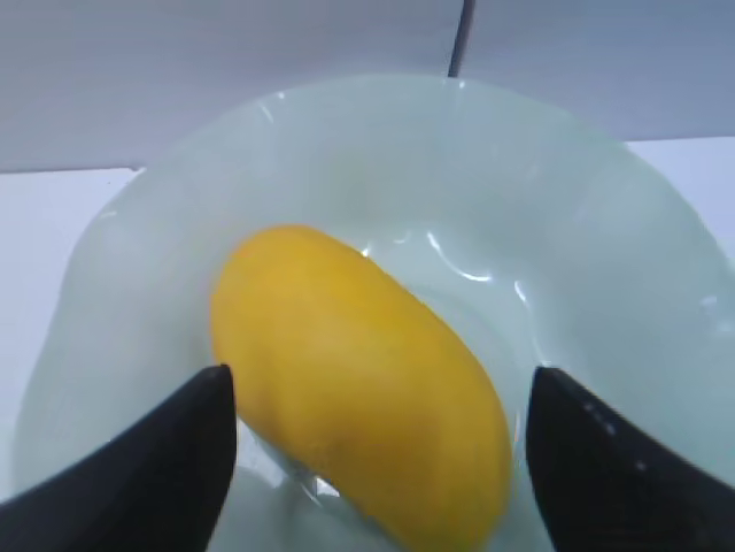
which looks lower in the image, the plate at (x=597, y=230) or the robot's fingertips The robot's fingertips.
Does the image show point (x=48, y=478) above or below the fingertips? Below.
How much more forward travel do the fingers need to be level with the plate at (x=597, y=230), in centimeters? 11.6 centimeters.
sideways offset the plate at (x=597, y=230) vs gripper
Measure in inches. 3.4 inches right.
